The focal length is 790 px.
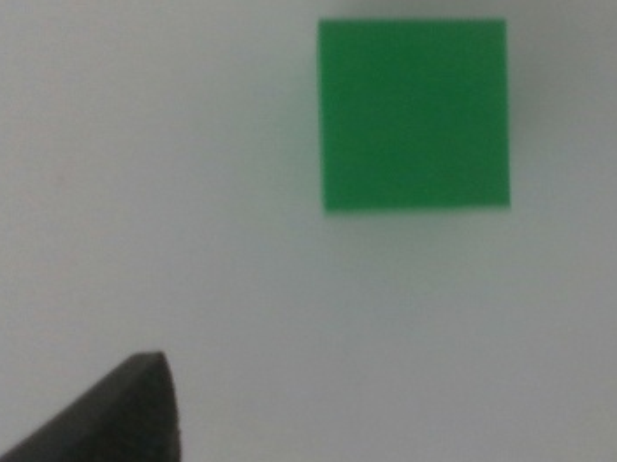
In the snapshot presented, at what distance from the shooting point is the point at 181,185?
9.93 inches

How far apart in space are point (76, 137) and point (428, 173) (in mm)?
113

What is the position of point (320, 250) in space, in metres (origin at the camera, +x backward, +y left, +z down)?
(-0.253, -0.004, 0.006)

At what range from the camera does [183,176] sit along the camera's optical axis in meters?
0.252

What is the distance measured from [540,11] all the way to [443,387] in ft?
0.413

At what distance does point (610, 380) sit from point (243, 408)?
0.120m

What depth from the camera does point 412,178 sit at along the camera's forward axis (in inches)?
7.86

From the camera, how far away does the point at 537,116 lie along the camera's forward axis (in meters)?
0.251

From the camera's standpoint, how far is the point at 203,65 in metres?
0.250

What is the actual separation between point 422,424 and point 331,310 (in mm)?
48

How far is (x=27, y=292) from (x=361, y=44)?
0.423 feet

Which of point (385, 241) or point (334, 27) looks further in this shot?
point (385, 241)

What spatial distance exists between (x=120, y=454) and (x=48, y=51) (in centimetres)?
17.7

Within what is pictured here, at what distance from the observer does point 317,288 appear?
0.254 meters

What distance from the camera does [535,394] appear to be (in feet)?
0.841

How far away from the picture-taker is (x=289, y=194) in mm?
252

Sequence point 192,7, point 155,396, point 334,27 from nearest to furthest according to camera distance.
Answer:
point 155,396 < point 334,27 < point 192,7

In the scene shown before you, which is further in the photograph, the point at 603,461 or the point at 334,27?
the point at 603,461

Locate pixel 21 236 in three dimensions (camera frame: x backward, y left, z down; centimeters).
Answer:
(-25.3, 8.5, 0.1)

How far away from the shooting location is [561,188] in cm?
25.2

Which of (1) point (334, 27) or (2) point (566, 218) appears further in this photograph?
(2) point (566, 218)

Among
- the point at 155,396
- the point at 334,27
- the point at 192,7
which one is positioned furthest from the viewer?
the point at 192,7

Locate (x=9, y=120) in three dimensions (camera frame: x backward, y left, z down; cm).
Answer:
(-25.1, 8.8, -3.3)
